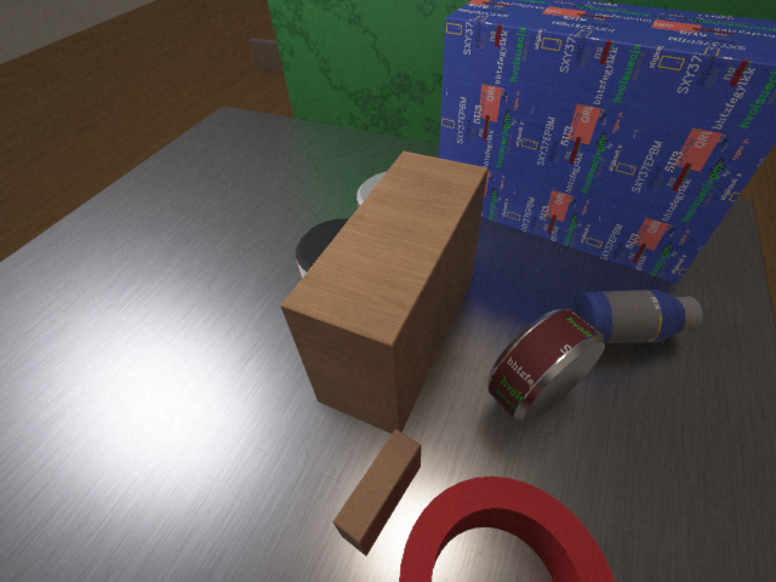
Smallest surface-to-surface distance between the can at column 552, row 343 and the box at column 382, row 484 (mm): 64 mm
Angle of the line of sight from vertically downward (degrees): 41°
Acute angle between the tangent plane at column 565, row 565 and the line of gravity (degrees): 0°
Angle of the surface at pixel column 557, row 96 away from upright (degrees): 0°
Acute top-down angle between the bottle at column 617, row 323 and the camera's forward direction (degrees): 87°
